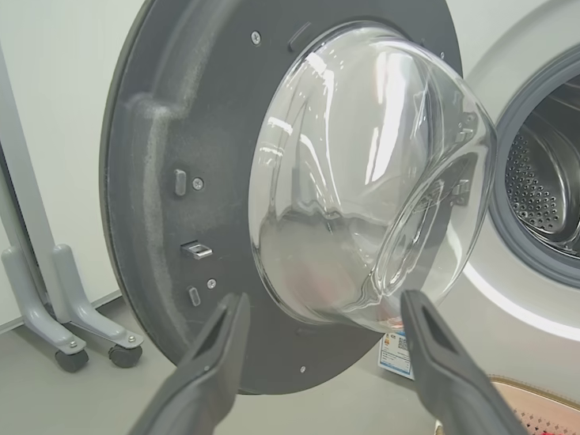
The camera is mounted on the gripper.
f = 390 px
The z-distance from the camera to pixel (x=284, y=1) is 257 mm.
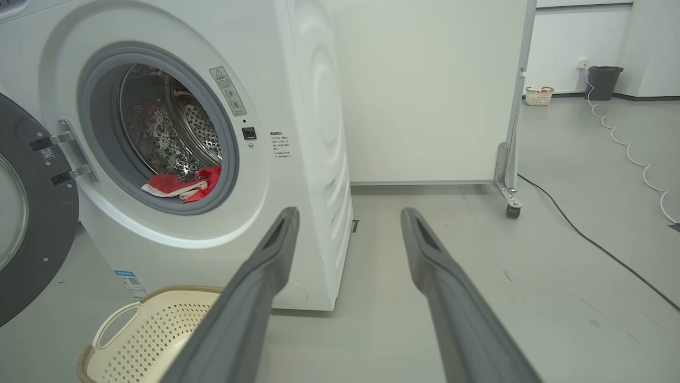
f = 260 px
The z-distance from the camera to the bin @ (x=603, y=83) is 2490 mm.
